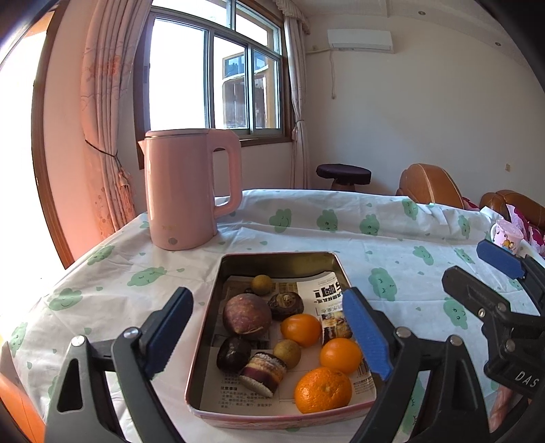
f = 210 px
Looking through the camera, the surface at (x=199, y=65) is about 104.8 cm away.
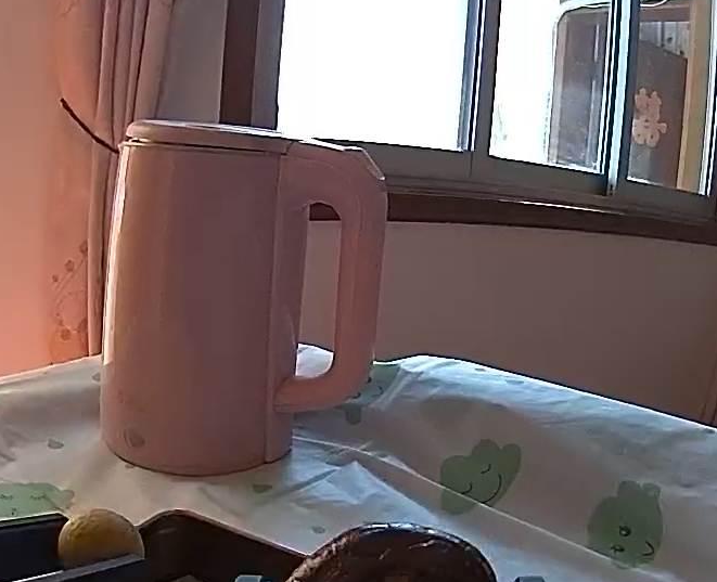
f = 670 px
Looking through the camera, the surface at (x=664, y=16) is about 184.8 cm away.
